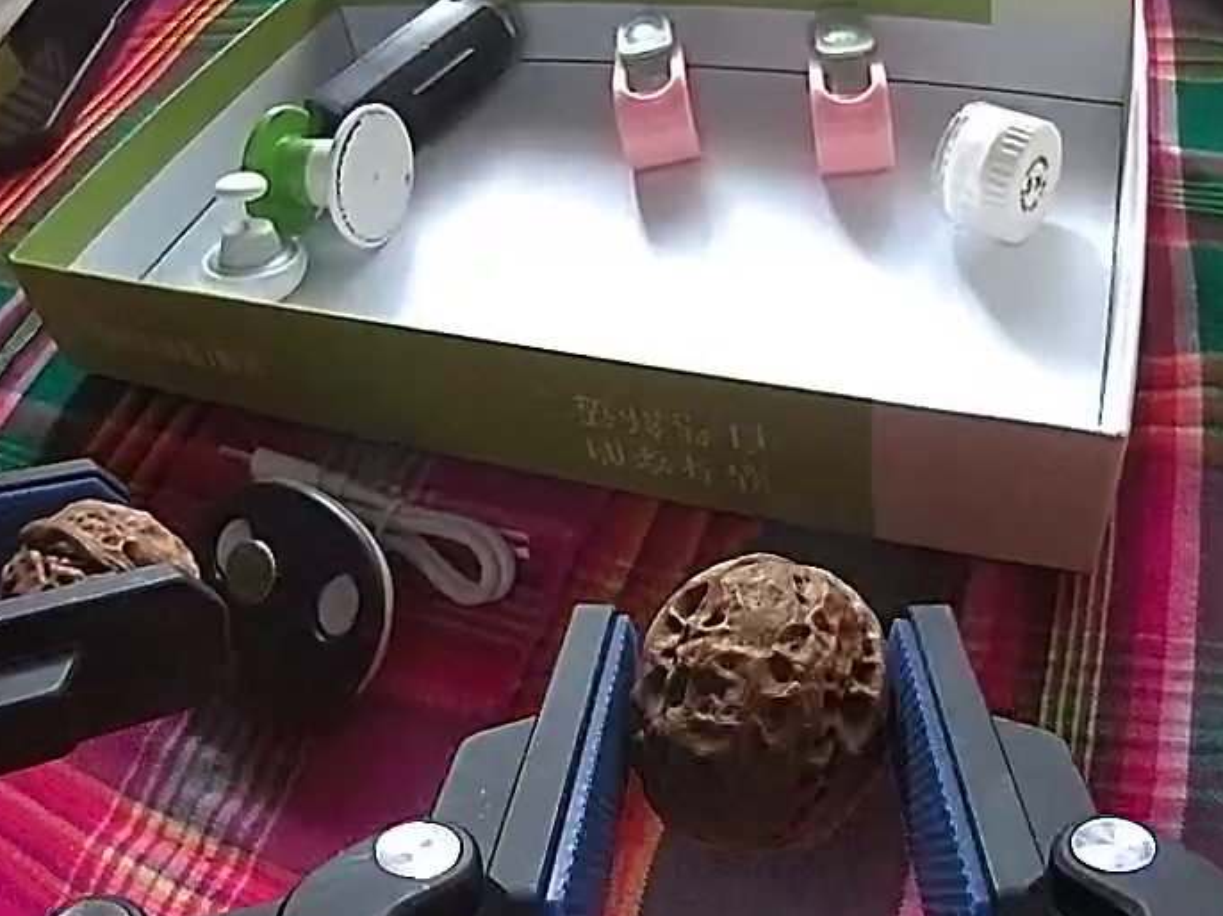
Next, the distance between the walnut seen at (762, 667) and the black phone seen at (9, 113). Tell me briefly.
Close to 14.9 inches.
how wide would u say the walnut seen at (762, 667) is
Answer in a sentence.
That'd be about 1.0 inches.
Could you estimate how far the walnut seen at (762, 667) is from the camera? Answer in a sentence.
The walnut seen at (762, 667) sits about 4.0 inches away.
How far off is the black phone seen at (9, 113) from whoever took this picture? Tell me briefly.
13.1 inches or so.
